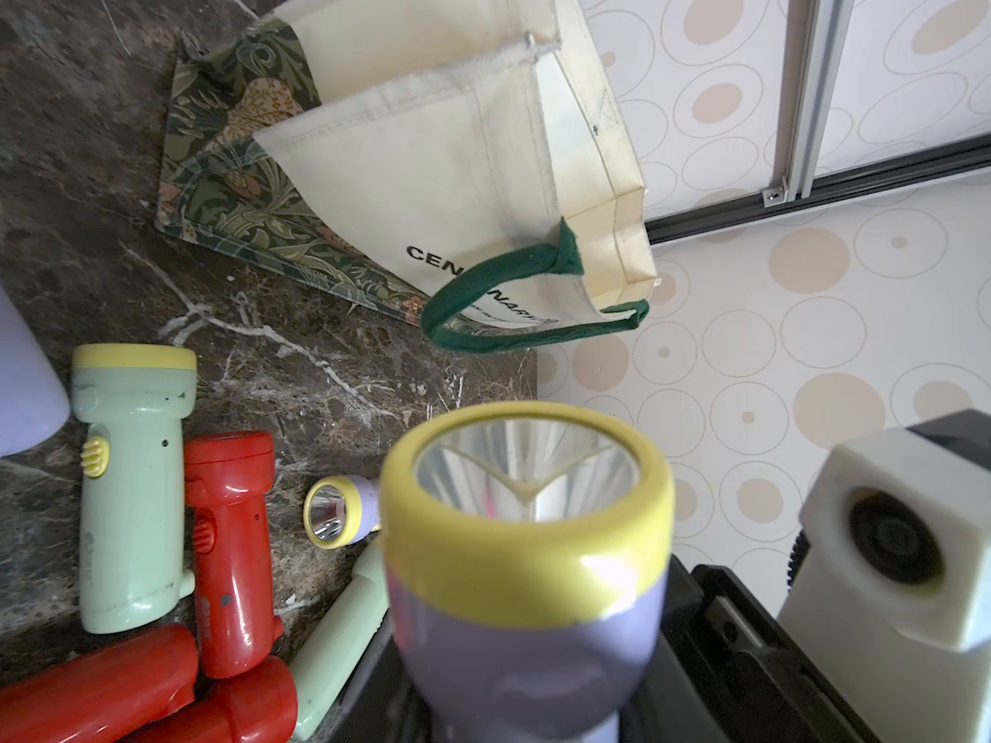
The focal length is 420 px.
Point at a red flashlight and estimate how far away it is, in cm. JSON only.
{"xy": [227, 461], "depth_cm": 22.4}
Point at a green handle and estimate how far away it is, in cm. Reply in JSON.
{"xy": [538, 259], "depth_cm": 20.2}
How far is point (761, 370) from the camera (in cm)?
64.6
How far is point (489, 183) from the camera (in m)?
0.191
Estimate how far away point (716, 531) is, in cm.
62.2
